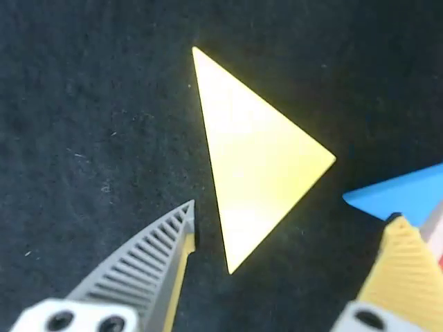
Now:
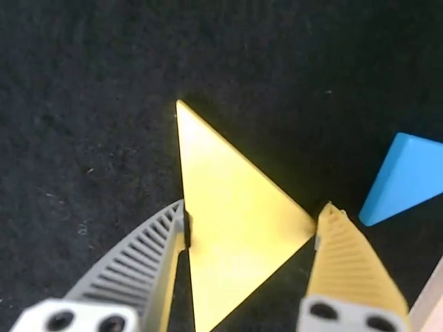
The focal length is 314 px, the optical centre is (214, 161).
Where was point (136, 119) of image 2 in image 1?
[155, 87]
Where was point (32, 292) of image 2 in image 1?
[58, 245]
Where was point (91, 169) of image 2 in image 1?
[115, 132]
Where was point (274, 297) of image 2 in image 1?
[273, 252]
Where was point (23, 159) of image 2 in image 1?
[55, 122]
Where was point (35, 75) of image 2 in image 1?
[69, 47]
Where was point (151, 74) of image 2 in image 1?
[169, 47]
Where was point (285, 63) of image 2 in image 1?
[286, 39]
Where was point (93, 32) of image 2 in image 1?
[121, 10]
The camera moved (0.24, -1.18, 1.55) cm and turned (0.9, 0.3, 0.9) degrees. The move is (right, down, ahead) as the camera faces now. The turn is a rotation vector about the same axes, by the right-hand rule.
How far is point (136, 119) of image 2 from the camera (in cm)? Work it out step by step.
Match in image 1: (155, 87)
Lens distortion: small
With the camera's turn undone = (155, 87) rotated by (-0.9, -0.3, -0.9) degrees = (152, 93)
Shift in y = 93 - 119 = -26 px
Pixels from centre = 93 - 161 = -68 px
Depth = (focal length * move down - pixels from centre * move ahead) / shift = (314 * (-1.18) - (-68) * 1.55) / (-26) = (-370.52 - (-105.4)) / (-26) = -265.12 / (-26) = 10.2 cm
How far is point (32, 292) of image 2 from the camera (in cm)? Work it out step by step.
Match in image 1: (58, 245)
Lens distortion: small
With the camera's turn undone = (58, 245) rotated by (-0.9, -0.3, -0.9) degrees = (57, 253)
Shift in y = 253 - 292 = -39 px
Pixels from centre = 253 - 161 = 92 px
Depth = (focal length * move down - pixels from centre * move ahead) / shift = (314 * (-1.18) - 92 * 1.55) / (-39) = (-370.52 - 142.6) / (-39) = -513.12 / (-39) = 13.2 cm
